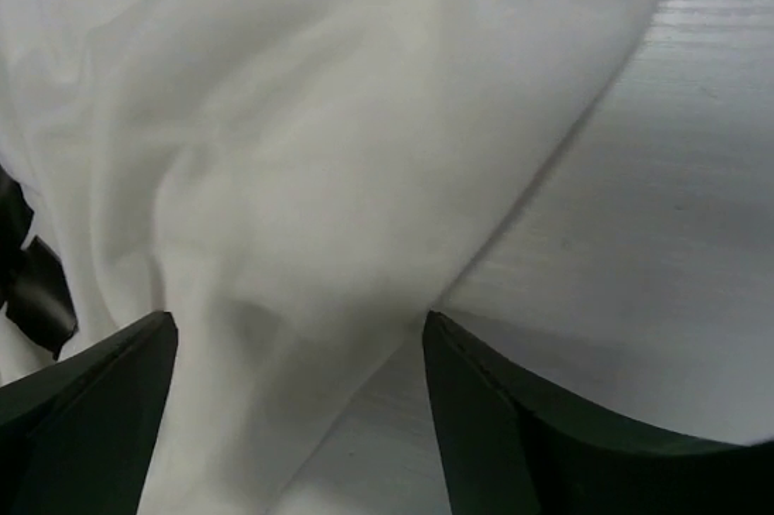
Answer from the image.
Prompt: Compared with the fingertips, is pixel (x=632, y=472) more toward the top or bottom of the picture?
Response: bottom

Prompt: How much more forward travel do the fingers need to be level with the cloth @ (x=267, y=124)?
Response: approx. 4.6 cm

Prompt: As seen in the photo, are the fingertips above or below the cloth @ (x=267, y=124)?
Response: below

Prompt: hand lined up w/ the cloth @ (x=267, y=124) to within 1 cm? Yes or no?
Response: no

